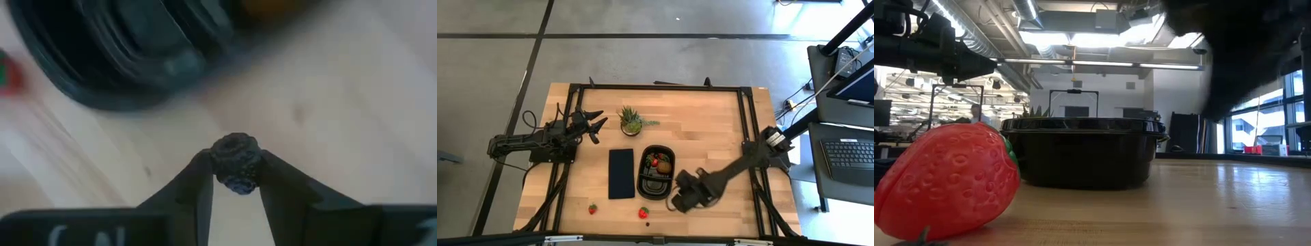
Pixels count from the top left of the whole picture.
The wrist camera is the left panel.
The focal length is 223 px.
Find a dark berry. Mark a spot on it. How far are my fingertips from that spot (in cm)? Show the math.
Where the fingertips would meet: pixel (238, 160), depth: about 10.9 cm
Dark berry: pixel (235, 163), depth: about 9.0 cm
Ahead = object depth - fingertip depth = 9.0 - 10.9 = -1.9 cm
Right of the fingertips: about -0.3 cm
Down from the fingertips: about -0.2 cm
Straight-line distance = sqrt(ahead^2 + right^2 + down^2) = sqrt((-1.9)^2 + (-0.3)^2 + (-0.2)^2) = 1.9 cm
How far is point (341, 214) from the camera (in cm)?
4.0
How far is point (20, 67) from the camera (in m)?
0.18
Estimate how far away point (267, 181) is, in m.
0.08
